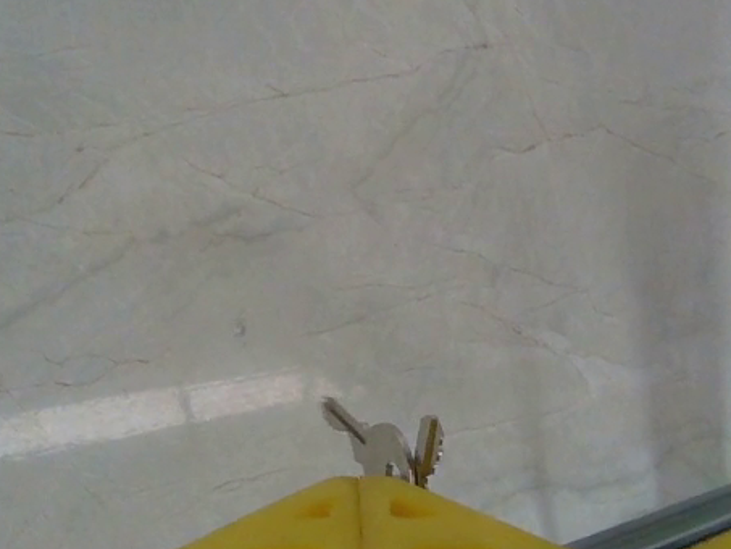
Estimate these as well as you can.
Q: I'd like to know the distance between pixel (x=623, y=330) and pixel (x=336, y=360). (Unit: cm)
A: 18.1
Q: How long would a straight line from pixel (x=552, y=527) to pixel (x=34, y=414) be in cm?
A: 29.3
Q: ok so pixel (x=265, y=320) and pixel (x=623, y=330), which one is further away from the camera in this shot
A: pixel (x=623, y=330)
Q: How much distance separates the camera from pixel (x=204, y=435) in cm?
A: 26.0
Q: how far is pixel (x=709, y=338) from pixel (x=265, y=320) in real life
(Unit: cm)
A: 29.9
